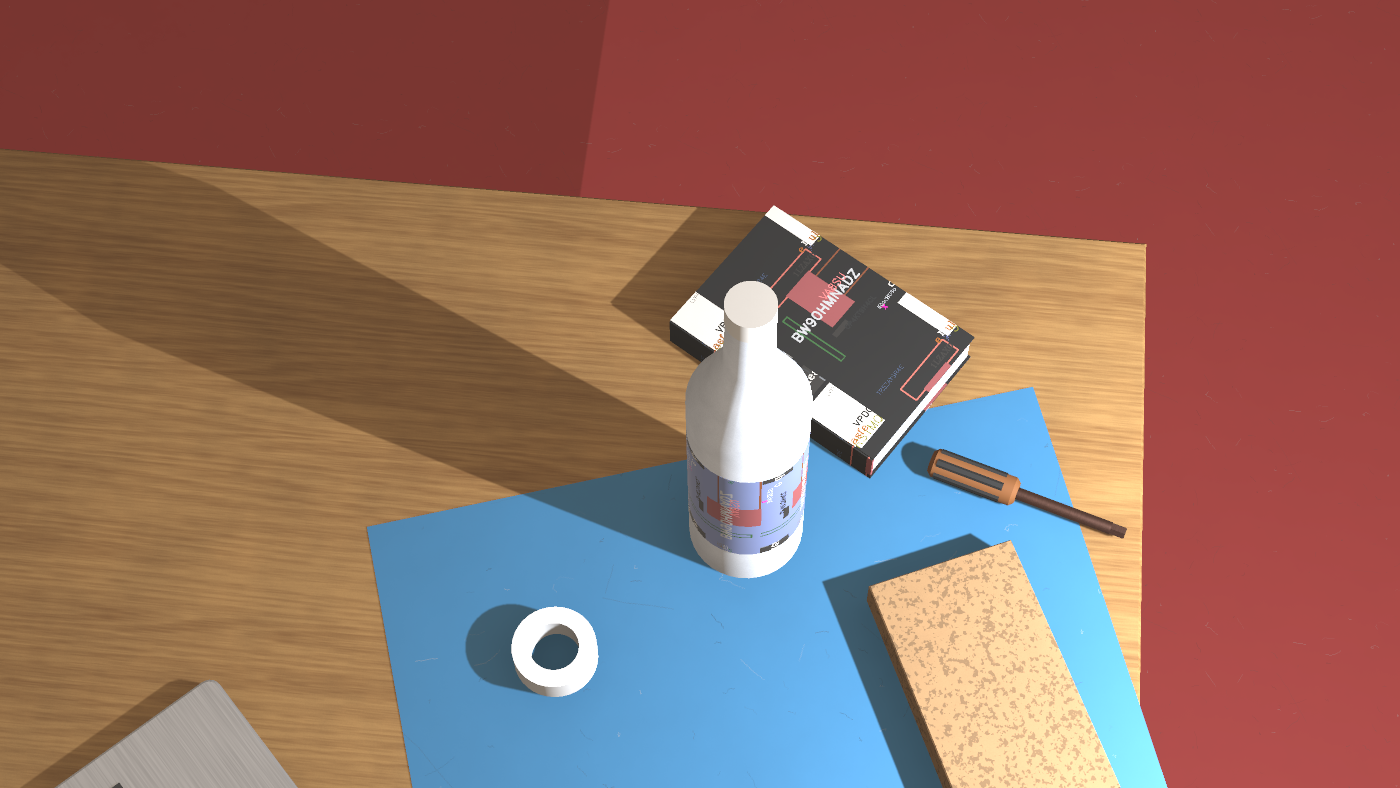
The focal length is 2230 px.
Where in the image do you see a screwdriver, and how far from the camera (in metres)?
(1006, 489), 1.486 metres

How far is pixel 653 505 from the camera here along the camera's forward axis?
1505 millimetres

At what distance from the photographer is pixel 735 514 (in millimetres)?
1390

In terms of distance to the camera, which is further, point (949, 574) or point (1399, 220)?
point (1399, 220)

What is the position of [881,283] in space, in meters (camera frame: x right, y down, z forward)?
(0.126, -0.077, 1.549)

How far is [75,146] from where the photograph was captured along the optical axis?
2636 millimetres

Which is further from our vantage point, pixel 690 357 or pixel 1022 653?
pixel 690 357

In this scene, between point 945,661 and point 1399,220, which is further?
point 1399,220

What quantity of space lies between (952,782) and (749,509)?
0.695ft

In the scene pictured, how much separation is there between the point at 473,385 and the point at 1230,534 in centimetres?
112.6

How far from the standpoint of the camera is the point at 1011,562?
145.5 cm

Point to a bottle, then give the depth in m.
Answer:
(747, 442), 1.308 m

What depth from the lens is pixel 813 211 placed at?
8.484 feet

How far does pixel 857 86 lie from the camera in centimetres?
266.5

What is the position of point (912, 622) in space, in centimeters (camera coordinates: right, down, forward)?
(13.7, 14.7, 143.7)

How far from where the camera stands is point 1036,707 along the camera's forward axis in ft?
4.625

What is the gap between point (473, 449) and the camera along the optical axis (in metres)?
1.526

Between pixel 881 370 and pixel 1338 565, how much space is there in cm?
104.3
